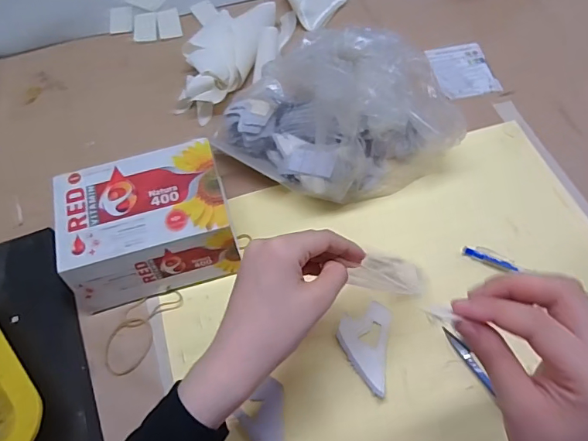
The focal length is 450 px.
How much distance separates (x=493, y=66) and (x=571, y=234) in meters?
0.25

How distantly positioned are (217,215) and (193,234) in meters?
0.03

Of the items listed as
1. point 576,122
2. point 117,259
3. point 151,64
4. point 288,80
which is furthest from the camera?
point 151,64

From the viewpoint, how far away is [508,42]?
592mm

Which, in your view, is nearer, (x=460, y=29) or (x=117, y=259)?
(x=117, y=259)

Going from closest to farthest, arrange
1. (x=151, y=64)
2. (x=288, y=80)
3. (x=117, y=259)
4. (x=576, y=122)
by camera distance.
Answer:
(x=117, y=259) → (x=288, y=80) → (x=576, y=122) → (x=151, y=64)

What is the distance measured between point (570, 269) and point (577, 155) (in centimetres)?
14.2

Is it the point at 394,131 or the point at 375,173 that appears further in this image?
the point at 375,173

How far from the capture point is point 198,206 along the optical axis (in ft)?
1.36

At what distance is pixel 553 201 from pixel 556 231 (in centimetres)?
3.6

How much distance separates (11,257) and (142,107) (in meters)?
0.23

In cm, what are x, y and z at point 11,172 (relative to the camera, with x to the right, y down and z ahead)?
(-32.4, -5.4, 51.4)

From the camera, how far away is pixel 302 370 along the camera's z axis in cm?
40.0

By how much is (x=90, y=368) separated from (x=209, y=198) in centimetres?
19.0

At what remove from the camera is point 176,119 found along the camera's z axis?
551mm

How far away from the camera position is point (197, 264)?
1.396 feet

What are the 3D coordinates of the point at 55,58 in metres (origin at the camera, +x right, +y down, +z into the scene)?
(-0.312, -0.211, 0.589)

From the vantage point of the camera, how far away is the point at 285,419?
0.38 m

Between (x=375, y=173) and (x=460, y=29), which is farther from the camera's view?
(x=460, y=29)

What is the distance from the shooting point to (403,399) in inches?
15.17

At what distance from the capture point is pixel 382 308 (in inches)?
16.66

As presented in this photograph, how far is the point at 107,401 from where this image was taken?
15.48 inches

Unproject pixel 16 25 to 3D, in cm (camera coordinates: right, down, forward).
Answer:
(-37.4, -26.2, 61.0)
